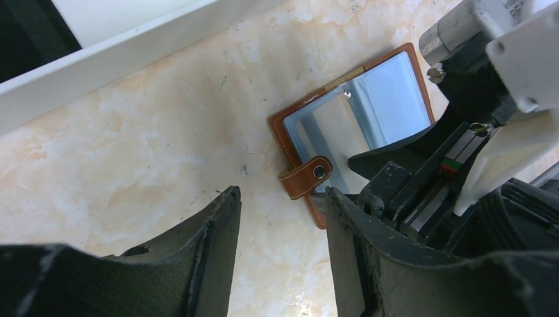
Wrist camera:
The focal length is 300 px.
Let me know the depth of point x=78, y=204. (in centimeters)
~17.3 centimeters
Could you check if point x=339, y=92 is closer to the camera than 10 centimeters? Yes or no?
no
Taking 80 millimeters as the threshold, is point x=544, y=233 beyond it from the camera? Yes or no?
yes
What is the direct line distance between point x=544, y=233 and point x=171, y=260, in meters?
~0.140 meters
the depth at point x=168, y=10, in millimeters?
~189 millimeters
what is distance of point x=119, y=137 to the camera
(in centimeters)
~18.1 centimeters
